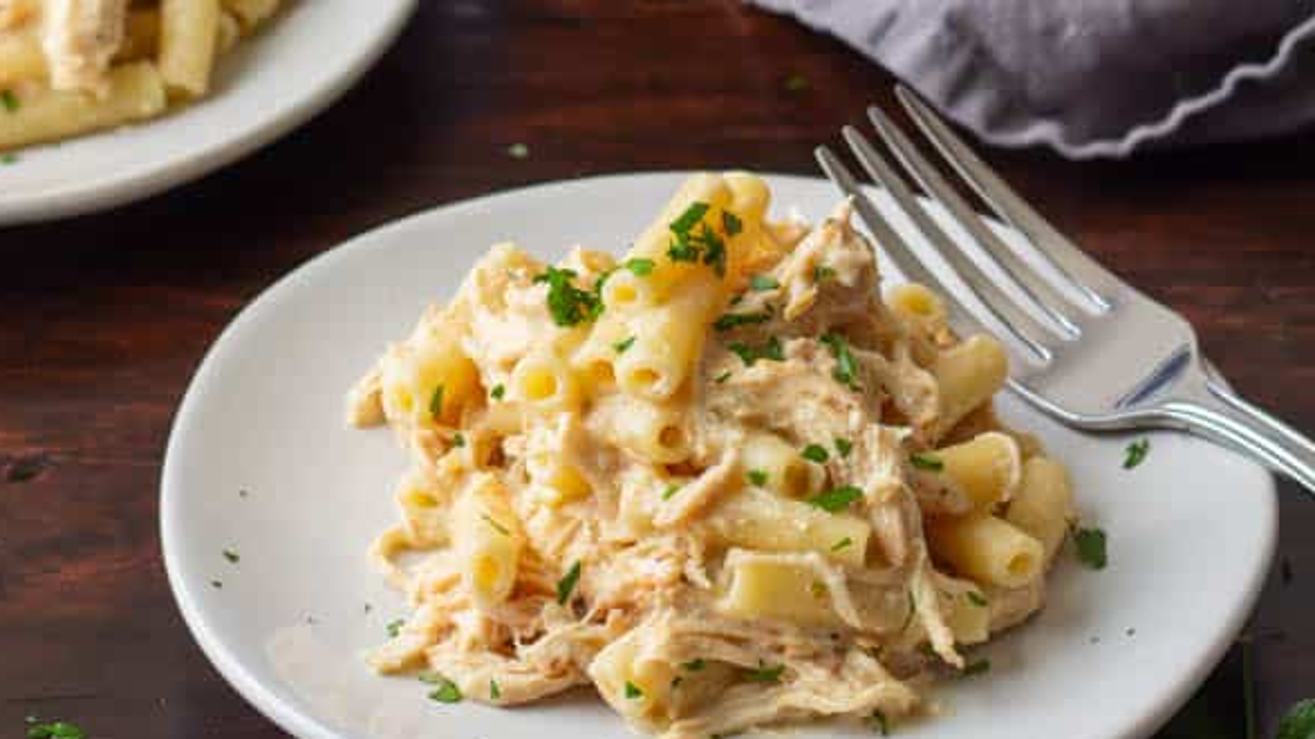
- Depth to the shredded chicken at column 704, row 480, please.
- 84.9 cm
